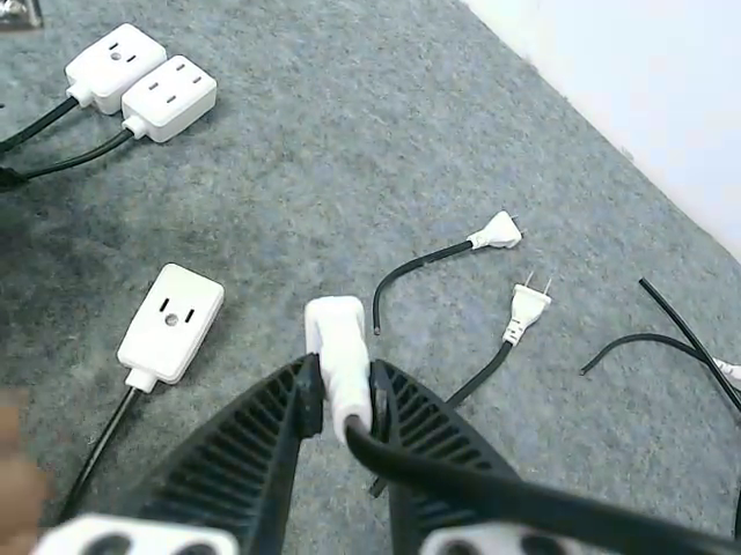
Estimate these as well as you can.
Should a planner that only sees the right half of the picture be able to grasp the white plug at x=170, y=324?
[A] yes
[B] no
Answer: B
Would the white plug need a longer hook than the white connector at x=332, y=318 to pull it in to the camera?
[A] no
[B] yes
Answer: B
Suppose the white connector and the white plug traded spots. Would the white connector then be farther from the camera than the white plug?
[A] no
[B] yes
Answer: B
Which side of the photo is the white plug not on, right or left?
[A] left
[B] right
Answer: B
